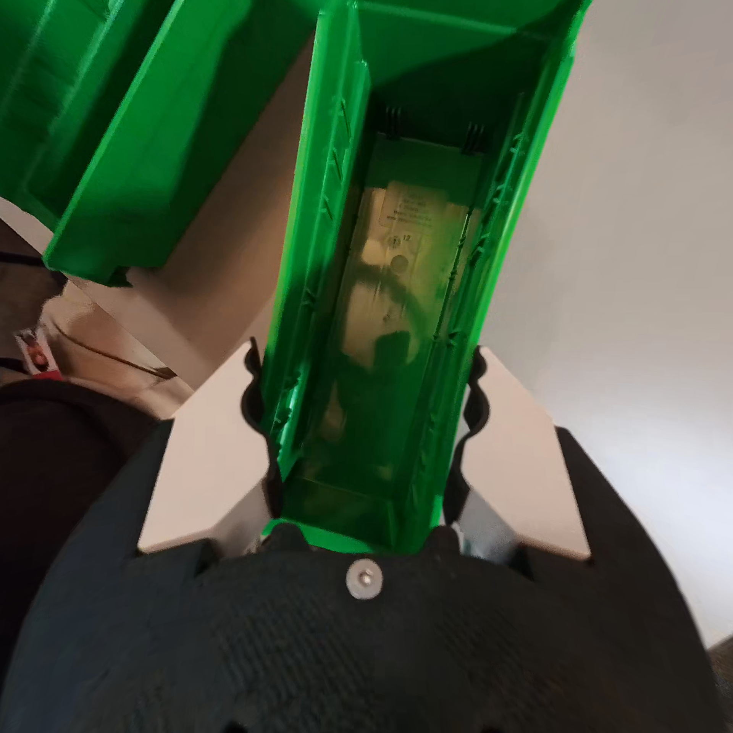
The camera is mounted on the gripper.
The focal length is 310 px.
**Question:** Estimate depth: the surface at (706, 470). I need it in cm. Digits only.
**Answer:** 25.5

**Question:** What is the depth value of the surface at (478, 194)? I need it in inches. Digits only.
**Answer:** 7.6

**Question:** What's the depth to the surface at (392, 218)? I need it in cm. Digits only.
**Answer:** 20.7

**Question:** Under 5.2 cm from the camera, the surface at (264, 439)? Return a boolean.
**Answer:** False

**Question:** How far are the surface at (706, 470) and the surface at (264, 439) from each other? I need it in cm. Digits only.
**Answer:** 36.2

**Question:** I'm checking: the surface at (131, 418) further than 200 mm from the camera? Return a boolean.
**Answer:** True

